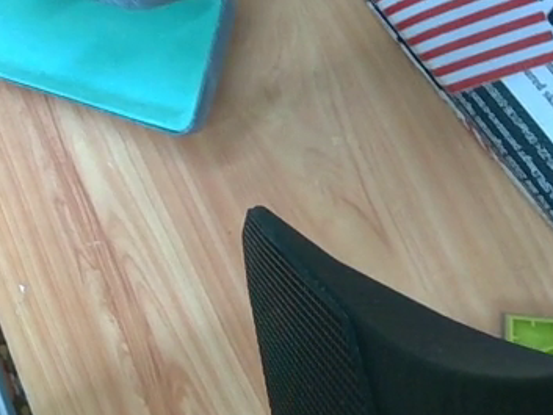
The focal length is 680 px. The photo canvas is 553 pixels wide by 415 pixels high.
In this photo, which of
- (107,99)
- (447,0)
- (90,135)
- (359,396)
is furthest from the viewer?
(90,135)

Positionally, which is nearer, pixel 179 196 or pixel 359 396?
pixel 359 396

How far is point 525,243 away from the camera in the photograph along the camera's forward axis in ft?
1.026

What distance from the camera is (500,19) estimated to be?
0.912 feet

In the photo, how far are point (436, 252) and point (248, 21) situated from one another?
0.134 metres

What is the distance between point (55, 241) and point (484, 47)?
210mm

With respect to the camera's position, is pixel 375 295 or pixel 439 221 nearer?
pixel 375 295

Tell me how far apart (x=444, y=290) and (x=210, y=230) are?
103mm

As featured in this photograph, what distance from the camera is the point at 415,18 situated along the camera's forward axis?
0.288m

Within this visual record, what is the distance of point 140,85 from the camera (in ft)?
0.991

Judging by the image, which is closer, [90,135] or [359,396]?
[359,396]

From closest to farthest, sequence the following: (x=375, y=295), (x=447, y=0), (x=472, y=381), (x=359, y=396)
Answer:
(x=472, y=381)
(x=359, y=396)
(x=375, y=295)
(x=447, y=0)

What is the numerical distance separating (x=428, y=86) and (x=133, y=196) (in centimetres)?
14.4

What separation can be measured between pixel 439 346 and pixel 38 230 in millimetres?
280

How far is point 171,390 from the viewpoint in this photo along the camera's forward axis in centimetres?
32.0

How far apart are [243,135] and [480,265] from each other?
0.115 m

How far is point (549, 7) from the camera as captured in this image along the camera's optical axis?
27.5cm

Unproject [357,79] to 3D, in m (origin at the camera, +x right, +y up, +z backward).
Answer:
(0.036, 0.059, -0.319)

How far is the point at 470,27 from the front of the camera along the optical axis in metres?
0.281

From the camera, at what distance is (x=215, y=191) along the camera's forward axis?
321 millimetres

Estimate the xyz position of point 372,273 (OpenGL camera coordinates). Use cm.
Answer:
(3.9, -2.8, -31.6)

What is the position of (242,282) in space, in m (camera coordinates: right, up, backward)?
(-0.017, -0.034, -0.319)

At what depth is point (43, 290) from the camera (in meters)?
0.325
